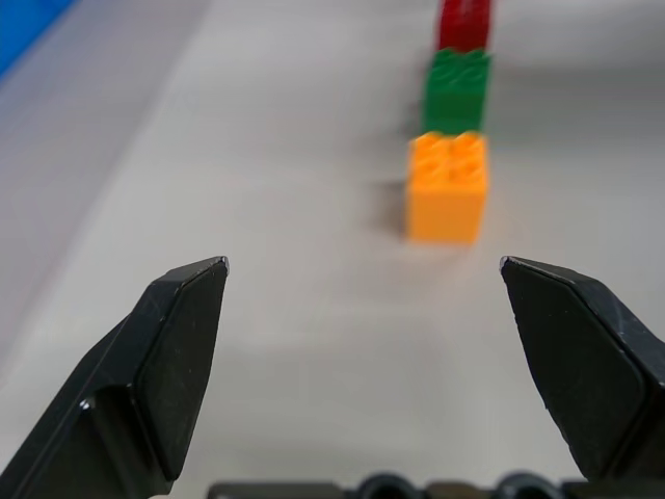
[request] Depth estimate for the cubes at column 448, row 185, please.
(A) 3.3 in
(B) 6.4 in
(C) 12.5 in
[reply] B
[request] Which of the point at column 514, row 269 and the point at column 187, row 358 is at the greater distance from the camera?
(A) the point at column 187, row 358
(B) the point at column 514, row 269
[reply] B
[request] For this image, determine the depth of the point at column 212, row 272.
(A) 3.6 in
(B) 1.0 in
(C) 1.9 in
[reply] A
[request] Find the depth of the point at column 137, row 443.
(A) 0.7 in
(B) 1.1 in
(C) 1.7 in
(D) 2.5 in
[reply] D
